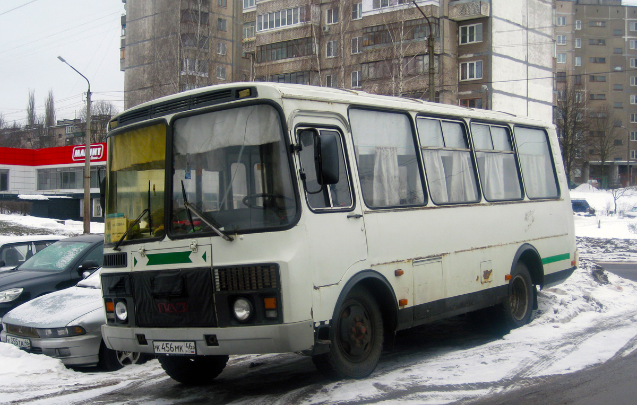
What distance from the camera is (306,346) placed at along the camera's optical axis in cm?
542

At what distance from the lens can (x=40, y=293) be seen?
948 centimetres

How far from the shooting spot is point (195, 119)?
19.5 feet

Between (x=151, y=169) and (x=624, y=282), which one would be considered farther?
(x=624, y=282)

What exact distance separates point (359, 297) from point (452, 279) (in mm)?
1762

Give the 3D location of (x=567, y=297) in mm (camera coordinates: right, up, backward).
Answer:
(4066, -1549, -10578)

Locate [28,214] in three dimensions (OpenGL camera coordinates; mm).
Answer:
(-19449, -801, -43375)

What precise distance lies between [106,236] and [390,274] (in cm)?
292

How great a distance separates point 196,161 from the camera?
586cm

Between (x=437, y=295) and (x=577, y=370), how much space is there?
162cm

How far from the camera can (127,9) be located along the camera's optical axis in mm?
57188

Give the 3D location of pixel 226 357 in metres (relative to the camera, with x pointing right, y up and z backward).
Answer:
(-0.95, -1.61, -6.71)

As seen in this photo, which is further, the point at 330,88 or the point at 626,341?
the point at 626,341

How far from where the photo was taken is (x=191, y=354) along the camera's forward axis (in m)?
5.60

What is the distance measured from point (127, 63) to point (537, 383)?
5571 centimetres

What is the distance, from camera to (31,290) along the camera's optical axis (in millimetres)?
9453

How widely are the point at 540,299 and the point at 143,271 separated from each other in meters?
6.82

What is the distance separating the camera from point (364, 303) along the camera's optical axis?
636cm

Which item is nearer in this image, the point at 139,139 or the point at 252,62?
the point at 139,139

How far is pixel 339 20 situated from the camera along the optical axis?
139ft

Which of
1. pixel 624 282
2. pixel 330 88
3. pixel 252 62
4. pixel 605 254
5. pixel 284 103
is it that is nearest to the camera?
pixel 284 103

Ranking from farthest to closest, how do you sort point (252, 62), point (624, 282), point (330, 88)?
1. point (252, 62)
2. point (624, 282)
3. point (330, 88)

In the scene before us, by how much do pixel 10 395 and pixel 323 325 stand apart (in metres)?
3.28
